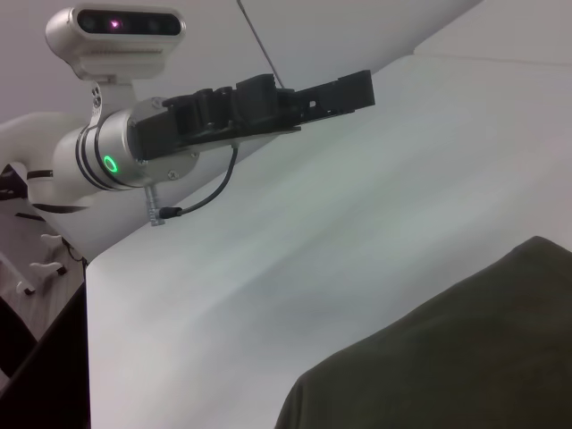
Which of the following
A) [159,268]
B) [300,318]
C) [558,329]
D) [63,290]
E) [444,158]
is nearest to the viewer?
[558,329]

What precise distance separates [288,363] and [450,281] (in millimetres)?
137

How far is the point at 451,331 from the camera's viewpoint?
1.136 ft

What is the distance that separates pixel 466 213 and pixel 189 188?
504 millimetres

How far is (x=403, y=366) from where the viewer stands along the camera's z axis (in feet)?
1.13

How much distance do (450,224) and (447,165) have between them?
101 millimetres

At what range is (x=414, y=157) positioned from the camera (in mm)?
586

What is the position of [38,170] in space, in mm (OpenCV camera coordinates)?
(-211, -39, 457)

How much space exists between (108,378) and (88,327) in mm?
133

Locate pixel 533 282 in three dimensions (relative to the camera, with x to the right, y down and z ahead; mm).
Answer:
(156, 42, 352)

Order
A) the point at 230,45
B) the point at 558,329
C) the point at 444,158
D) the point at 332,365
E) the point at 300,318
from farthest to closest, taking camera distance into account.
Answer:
the point at 230,45 → the point at 444,158 → the point at 300,318 → the point at 332,365 → the point at 558,329

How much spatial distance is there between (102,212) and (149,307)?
292 mm

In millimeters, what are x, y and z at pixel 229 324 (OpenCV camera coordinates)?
(-57, 99, 498)

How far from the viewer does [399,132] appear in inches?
25.76

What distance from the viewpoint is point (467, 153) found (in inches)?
21.22

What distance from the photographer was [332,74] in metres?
0.89

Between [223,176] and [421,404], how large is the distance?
1.898 ft

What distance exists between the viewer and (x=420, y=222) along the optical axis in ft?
1.58

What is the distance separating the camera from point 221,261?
1.997 feet

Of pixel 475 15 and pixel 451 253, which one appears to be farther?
pixel 475 15

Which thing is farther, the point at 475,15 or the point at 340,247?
the point at 475,15

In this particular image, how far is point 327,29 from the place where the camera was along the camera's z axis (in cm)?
86.2
